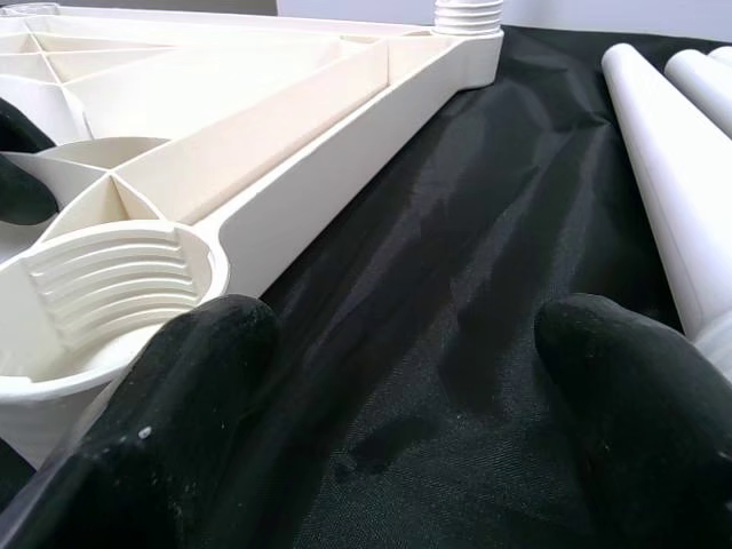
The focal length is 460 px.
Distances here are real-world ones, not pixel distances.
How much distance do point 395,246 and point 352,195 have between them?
36mm

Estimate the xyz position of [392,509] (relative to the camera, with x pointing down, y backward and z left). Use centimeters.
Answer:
(4.9, -9.2, -0.6)

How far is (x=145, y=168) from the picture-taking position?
0.133 meters

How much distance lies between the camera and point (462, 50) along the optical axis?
31.5 centimetres

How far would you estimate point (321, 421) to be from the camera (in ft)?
0.363

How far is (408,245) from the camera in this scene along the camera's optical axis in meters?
0.176

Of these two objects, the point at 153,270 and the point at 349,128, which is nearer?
the point at 153,270

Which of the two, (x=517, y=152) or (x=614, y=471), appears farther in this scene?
(x=517, y=152)

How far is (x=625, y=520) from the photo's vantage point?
70mm

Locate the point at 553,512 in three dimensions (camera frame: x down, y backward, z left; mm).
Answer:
(48, -89, -37)

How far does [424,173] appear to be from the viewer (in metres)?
0.223

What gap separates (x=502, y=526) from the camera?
0.290 ft

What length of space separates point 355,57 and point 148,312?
0.626 ft

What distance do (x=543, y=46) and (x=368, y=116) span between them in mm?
322

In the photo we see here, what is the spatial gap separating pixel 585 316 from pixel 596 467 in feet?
0.087

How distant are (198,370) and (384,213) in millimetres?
134

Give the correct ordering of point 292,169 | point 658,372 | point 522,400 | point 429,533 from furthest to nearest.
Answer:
point 292,169 > point 522,400 > point 429,533 > point 658,372

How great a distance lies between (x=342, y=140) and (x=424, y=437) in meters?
0.116

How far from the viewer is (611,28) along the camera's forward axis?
1.605 ft

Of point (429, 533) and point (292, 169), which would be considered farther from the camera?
point (292, 169)

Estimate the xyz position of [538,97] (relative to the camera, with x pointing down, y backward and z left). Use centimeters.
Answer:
(-11.6, -31.8, -12.1)

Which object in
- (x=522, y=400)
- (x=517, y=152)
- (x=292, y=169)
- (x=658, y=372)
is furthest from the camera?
(x=517, y=152)

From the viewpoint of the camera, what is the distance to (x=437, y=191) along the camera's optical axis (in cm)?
21.0
